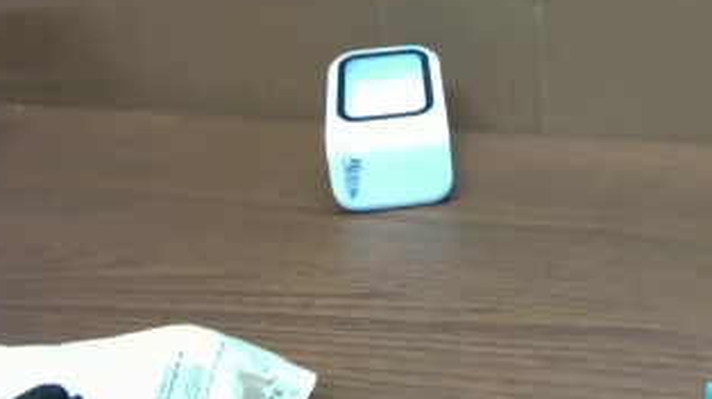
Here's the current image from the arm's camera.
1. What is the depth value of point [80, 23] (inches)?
33.3 inches
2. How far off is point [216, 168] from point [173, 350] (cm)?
33.1 centimetres
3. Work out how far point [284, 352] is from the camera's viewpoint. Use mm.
421 millimetres
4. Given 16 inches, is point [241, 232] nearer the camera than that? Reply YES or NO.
NO
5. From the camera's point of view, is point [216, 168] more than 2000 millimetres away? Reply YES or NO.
NO
